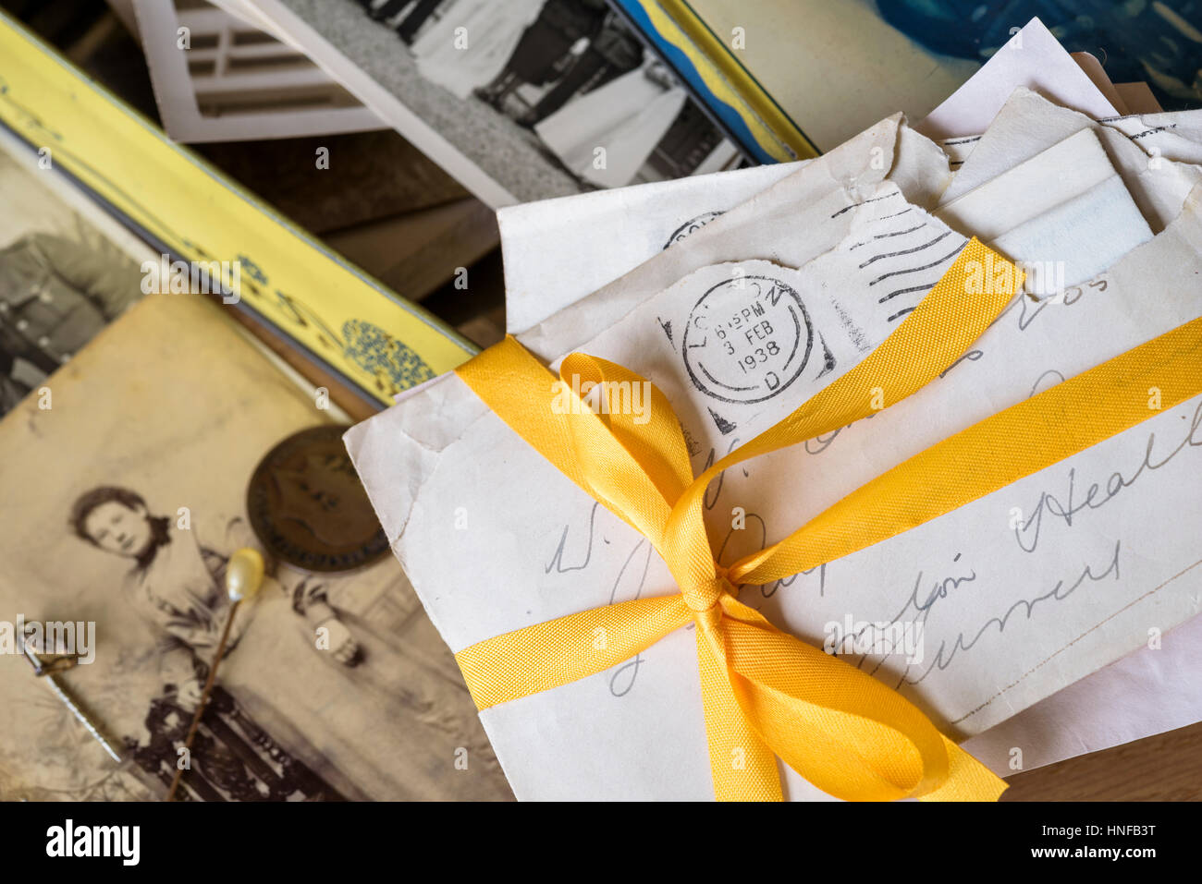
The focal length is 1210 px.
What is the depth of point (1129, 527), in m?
0.184
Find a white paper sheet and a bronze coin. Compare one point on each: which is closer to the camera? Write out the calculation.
White paper sheet: at (1013, 73), depth ≈ 20.0 cm
Bronze coin: at (313, 504), depth ≈ 27.1 cm
Compare the depths: 20.0 < 27.1
Closer to the camera: white paper sheet
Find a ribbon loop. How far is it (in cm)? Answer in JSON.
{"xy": [738, 636], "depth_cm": 18.4}
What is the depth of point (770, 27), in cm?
23.2
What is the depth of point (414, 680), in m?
0.257
